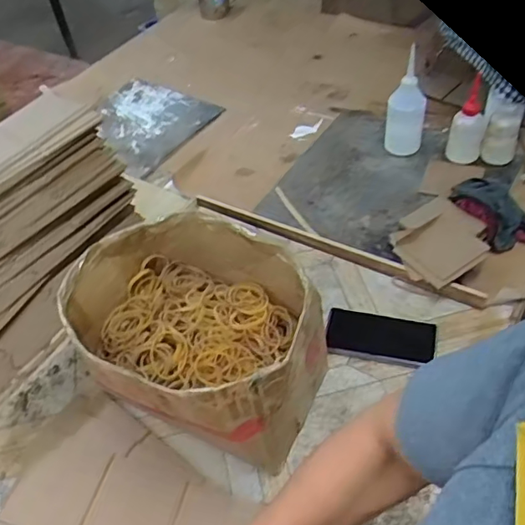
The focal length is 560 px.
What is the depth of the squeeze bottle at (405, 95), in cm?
106.7
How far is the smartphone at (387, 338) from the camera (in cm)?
83.9
